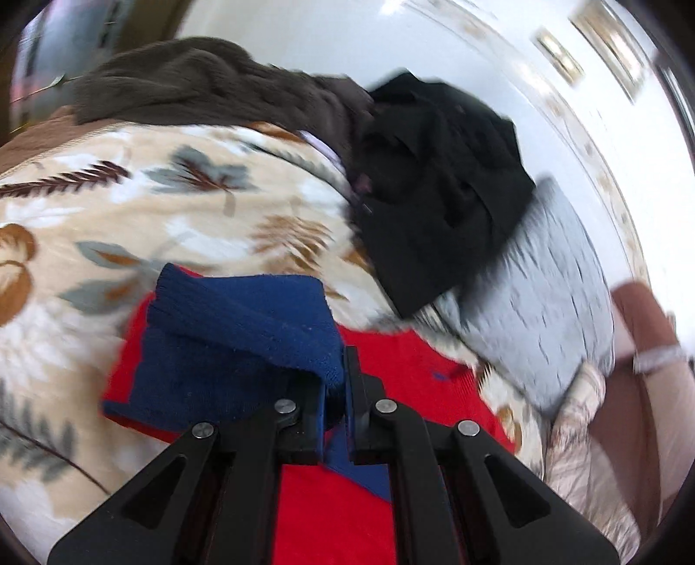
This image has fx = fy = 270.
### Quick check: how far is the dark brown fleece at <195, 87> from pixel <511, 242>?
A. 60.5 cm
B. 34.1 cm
A

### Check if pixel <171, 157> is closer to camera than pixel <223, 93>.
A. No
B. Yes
B

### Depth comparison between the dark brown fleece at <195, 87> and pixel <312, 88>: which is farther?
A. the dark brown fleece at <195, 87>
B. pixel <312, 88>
B

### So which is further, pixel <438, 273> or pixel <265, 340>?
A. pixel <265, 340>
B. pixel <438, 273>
B

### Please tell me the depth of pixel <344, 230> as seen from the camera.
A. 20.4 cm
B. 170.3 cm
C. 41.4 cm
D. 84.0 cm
C

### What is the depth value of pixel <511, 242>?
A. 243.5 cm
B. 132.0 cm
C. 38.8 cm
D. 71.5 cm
C

